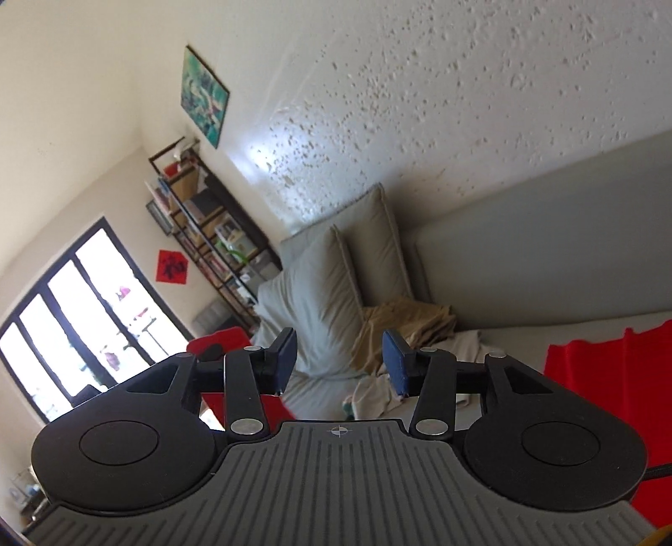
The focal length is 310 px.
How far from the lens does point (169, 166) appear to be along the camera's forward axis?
1.841 metres

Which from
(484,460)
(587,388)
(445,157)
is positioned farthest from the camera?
(445,157)

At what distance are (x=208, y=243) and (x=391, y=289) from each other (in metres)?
1.385

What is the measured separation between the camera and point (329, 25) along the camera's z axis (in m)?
0.644

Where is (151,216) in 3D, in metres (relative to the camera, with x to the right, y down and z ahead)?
(-2.036, -0.518, 2.843)

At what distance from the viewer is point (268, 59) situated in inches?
34.06

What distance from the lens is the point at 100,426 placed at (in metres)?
0.045

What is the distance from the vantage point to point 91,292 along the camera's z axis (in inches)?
100.20

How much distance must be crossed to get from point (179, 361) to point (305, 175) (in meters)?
1.193

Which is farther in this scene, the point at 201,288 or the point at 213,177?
the point at 201,288

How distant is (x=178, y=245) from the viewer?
9.773ft

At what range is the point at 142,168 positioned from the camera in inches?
110.67

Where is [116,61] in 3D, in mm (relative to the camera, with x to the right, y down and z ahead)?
(-1635, -1467, 1430)

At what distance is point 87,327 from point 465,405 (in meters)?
3.604

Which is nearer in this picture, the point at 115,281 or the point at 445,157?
the point at 445,157

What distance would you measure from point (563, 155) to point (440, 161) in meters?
0.321

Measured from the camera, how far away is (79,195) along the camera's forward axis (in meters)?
2.470

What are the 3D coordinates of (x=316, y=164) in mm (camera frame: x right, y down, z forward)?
(-104, -371, 1108)

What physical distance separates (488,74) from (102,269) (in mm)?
3607

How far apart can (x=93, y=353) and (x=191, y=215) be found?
224.0 centimetres

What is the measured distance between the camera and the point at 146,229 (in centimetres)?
282.1

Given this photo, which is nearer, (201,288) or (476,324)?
(476,324)

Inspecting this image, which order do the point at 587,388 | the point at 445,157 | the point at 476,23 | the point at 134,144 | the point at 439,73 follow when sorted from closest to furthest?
the point at 587,388 < the point at 476,23 < the point at 439,73 < the point at 445,157 < the point at 134,144
